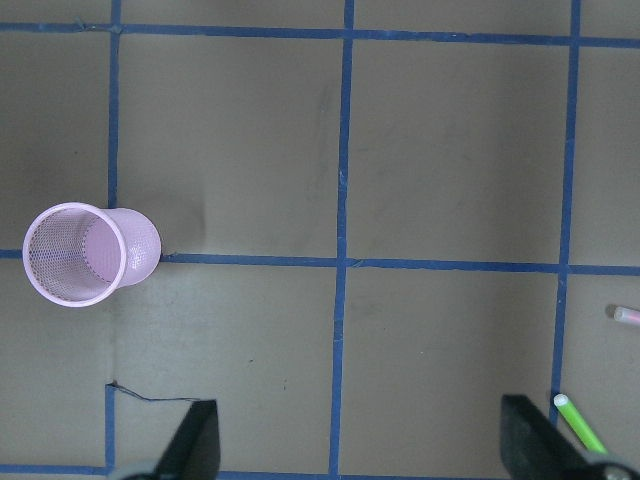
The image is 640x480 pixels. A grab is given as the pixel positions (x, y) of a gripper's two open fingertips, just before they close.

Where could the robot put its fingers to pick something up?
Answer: [[108, 196], [134, 291]]

